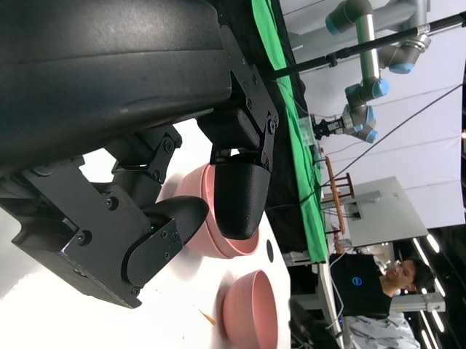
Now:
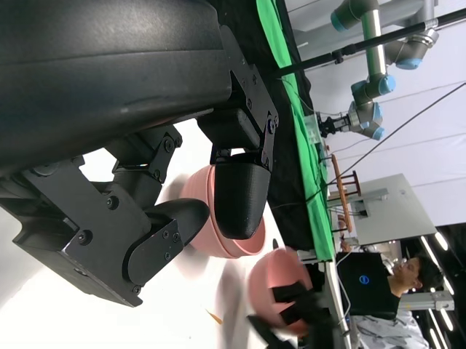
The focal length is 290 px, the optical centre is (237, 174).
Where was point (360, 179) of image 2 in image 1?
[354, 181]
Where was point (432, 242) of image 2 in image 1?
[424, 244]
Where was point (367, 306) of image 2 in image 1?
[359, 307]
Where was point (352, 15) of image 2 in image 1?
[347, 19]
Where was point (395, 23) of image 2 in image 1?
[388, 28]
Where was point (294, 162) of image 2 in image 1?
[288, 164]
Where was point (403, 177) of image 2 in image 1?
[395, 179]
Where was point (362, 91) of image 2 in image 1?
[356, 95]
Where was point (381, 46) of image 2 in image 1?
[374, 50]
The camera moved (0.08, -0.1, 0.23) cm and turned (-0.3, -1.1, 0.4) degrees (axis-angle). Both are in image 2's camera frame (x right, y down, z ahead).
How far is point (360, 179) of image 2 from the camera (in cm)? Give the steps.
Same point in image 1: (354, 181)
Lens distortion: small
Corrected for the turn = (354, 181) rotated by (0.3, 1.1, -0.4) degrees = (361, 179)
Shift in x = 361 − 360 = 1 px, too small to triangulate
Depth ≈ 265.7 cm
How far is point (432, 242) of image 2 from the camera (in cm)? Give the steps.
Same point in image 1: (424, 244)
Lens distortion: small
Corrected for the turn = (424, 244) rotated by (0.3, 1.1, -0.4) degrees = (432, 242)
Shift in x = 432 − 432 = 0 px, too small to triangulate
Depth ≈ 407.3 cm
